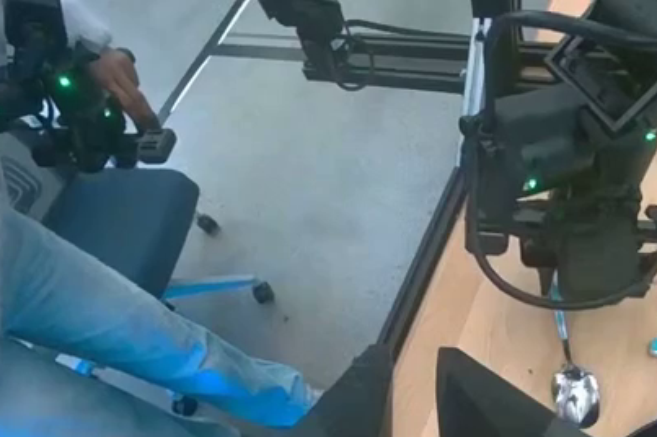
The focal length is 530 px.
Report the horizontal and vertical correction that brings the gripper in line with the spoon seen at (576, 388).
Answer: Right: 166 millimetres / down: 180 millimetres
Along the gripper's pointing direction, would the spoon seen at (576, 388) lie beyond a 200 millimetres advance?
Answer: Yes
